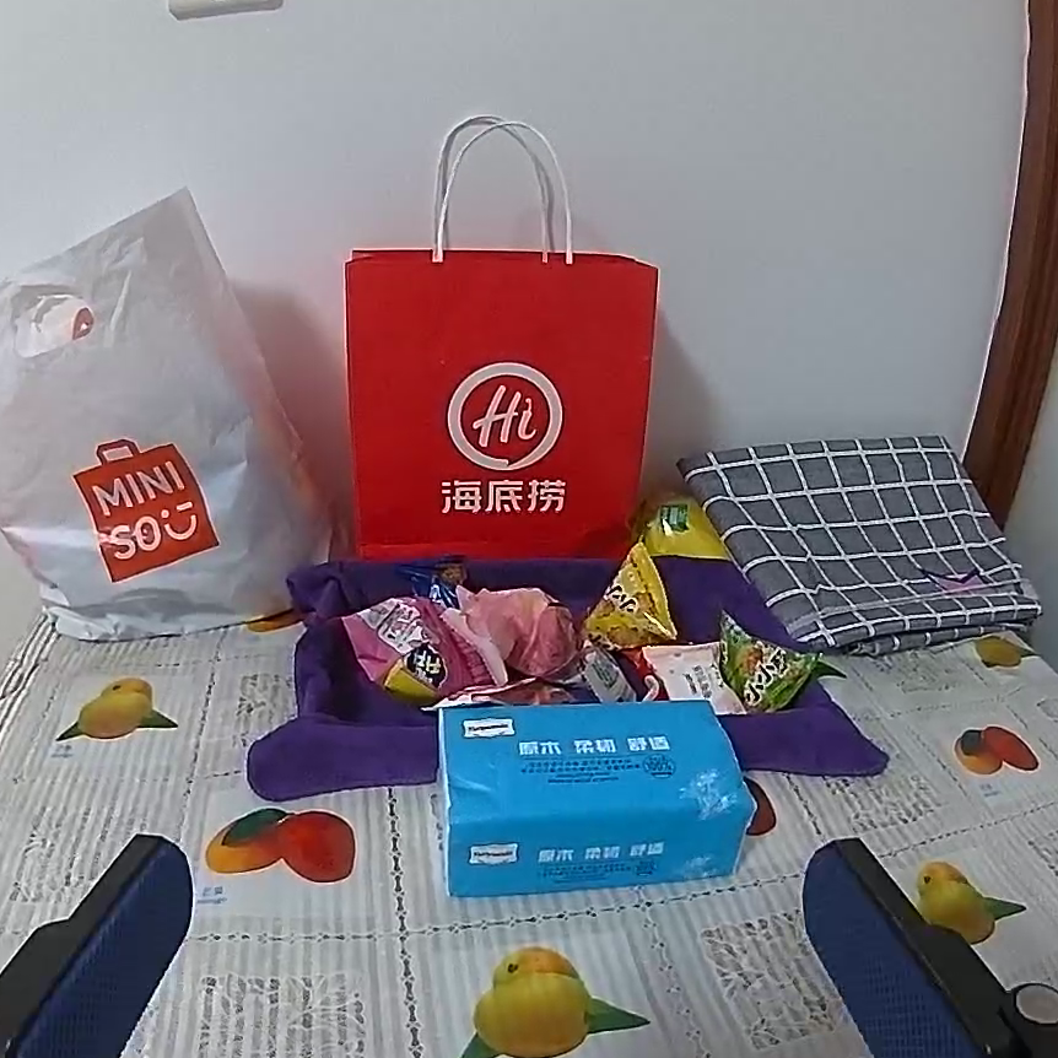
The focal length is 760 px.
Q1. how long the blue tissue pack in real life
Report lengths in centimeters. Just the number.
A1. 15.1

Q2. In the actual world, the blue tissue pack near (561,794) is how far from the purple cloth near (350,739) (centimeters)? Just the number.
A2. 13.1

Q3. Planning a pinch grasp: is the blue tissue pack narrower than the 14 cm finger gap? Reply YES or NO.
A3. YES

Q4. closer to camera: the purple cloth near (350,739) or the blue tissue pack?
A4. blue tissue pack

